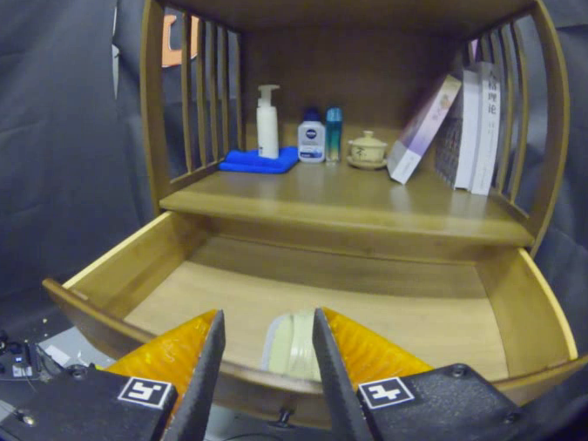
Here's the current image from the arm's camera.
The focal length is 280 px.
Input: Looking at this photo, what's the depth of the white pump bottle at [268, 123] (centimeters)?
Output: 55.4 cm
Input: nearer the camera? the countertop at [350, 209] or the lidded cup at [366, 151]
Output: the countertop
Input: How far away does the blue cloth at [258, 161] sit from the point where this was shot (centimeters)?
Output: 53.8 cm
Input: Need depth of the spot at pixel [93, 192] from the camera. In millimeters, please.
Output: 956 mm
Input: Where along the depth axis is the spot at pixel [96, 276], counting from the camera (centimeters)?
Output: 25.3 cm
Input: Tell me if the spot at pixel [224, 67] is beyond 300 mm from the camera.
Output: yes
